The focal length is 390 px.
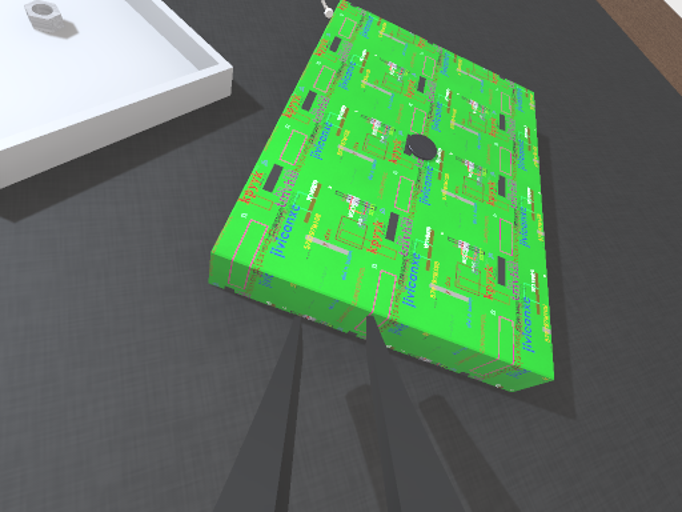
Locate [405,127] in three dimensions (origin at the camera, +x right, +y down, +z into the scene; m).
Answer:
(0.041, -0.081, 0.249)

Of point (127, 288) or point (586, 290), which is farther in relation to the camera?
point (586, 290)

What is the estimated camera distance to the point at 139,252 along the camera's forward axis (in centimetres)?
19.1

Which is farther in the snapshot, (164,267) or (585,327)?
(585,327)

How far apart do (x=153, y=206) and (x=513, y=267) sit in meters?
0.197

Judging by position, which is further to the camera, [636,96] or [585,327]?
[636,96]

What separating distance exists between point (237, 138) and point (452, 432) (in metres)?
0.207

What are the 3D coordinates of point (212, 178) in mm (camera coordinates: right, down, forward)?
(-73, -44, 224)

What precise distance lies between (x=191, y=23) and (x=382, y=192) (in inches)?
7.78

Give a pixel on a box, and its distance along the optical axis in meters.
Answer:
[397,211], 0.212 meters

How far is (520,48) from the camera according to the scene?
0.431 meters

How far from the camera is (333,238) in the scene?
0.624ft

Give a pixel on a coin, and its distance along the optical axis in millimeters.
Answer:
[421, 147], 241 millimeters

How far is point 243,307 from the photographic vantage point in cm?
19.4

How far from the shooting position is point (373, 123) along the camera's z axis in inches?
9.48

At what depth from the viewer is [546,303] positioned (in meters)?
0.213

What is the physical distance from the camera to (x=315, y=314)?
0.193 metres

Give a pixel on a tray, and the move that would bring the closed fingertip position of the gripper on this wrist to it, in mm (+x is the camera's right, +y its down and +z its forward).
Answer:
(93,75), offset (-141, -137, 68)

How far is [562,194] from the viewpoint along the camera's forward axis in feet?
1.063

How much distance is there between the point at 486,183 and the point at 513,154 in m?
0.045

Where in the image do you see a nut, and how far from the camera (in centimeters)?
(44, 16), 22.8 centimeters
